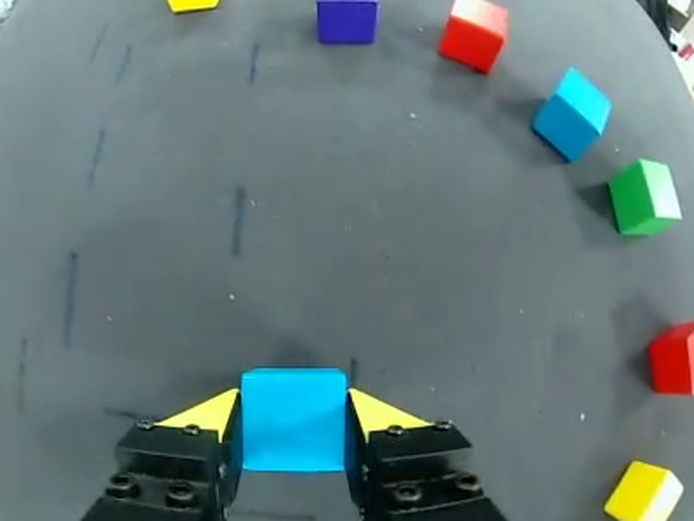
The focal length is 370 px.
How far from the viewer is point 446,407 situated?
13.4 centimetres

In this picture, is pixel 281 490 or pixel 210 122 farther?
pixel 210 122

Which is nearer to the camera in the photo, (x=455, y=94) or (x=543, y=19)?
(x=455, y=94)

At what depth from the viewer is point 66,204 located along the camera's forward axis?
0.478 feet

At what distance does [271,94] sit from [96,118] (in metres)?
0.103

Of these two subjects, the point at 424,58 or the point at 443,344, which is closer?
the point at 443,344

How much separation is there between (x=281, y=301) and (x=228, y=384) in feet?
0.130

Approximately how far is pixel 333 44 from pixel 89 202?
0.502 ft

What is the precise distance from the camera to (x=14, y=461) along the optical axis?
0.110 m

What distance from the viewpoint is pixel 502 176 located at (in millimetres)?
158

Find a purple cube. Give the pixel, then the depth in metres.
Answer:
(347,4), 0.147 metres

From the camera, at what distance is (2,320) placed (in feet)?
0.421

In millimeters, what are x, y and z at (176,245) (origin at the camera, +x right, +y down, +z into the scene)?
(-72, -6, 143)

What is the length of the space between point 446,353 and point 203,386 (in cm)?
9.7

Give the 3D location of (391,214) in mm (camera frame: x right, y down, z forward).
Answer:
(19, -19, 151)

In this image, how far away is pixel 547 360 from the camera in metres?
0.140

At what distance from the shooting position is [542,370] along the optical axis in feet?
0.454

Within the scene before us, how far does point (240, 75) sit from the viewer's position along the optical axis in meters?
0.166
